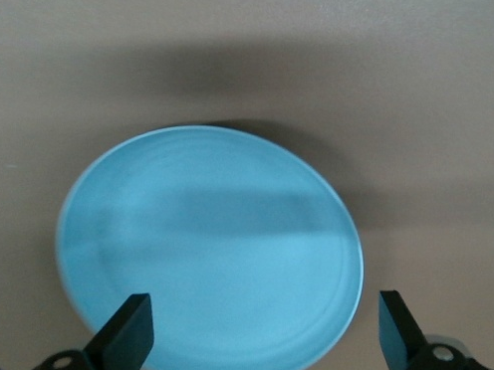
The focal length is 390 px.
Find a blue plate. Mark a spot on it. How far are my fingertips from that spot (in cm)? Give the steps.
Where the fingertips would meet: pixel (266, 296), depth ~ 16.4 cm
Blue plate: pixel (206, 219), depth ~ 26.3 cm
Ahead = object depth - fingertip depth = 26.3 - 16.4 = 9.9 cm
Right of the fingertips ~ -4.8 cm
Down from the fingertips ~ -1.7 cm
Straight-line distance = sqrt(ahead**2 + right**2 + down**2) = sqrt(9.9**2 + (-4.8)**2 + (-1.7)**2) = 11.1 cm
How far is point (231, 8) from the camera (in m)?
0.22
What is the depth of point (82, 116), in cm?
24.9
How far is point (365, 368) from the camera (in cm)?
30.2
